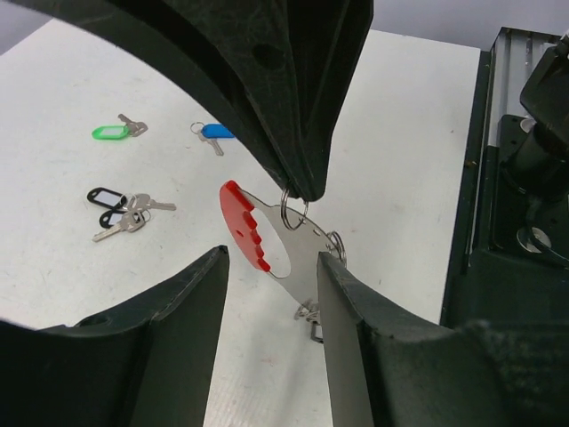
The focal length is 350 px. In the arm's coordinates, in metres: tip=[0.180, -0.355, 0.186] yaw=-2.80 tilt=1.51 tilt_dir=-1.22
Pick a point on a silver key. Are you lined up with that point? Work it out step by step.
Silver key: at (131, 221)
Going straight down, the gripper lands at: (270, 257)
Gap right in the picture ≈ -0.161 m
Gap up in the picture ≈ 0.133 m
Picture right, in the arm's axes = (cos(yaw), sin(yaw)) = (cos(-2.80), sin(-2.80)) = (-0.942, -0.335)
Picture up, in the arm's axes = (-sin(yaw), cos(yaw)) = (0.335, -0.942)
Move = gap right × picture right + gap up × picture up = -0.161 × (-0.942, -0.335) + 0.133 × (0.335, -0.942) = (0.196, -0.071) m
Goal = tip + move = (0.180, -0.355) + (0.196, -0.071) = (0.376, -0.426) m
Length of the move = √(0.196² + (-0.071)²) = 0.208 m
Lined up (within 0.02 m)? 0.208 ≥ 0.02, so no
